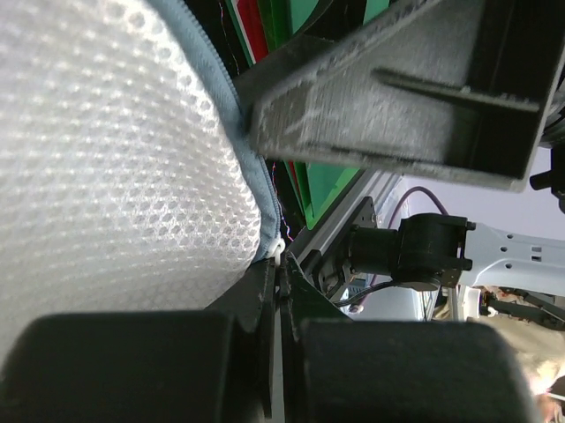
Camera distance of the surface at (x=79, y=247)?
4.1 in
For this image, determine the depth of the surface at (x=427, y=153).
4.0 in
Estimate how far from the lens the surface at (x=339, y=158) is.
3.6 in
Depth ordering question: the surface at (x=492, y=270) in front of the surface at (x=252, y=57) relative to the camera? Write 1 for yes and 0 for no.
0
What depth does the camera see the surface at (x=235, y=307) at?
3.3 in
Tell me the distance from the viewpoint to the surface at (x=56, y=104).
3.5 in
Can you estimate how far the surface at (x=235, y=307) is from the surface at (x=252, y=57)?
10.7 in
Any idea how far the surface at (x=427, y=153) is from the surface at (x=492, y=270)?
12.6 in
